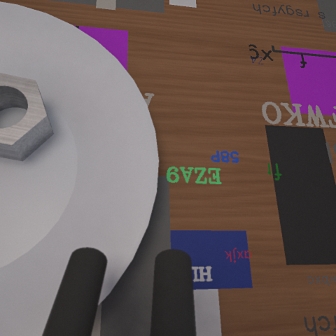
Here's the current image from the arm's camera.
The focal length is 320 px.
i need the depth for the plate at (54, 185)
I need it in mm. about 170 mm
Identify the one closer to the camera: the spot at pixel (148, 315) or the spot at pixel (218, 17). the spot at pixel (148, 315)
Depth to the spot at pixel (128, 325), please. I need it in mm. about 154 mm
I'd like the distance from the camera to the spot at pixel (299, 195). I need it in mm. about 194 mm
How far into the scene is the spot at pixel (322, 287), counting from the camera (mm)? about 175 mm
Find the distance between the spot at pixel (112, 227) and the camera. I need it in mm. about 156 mm
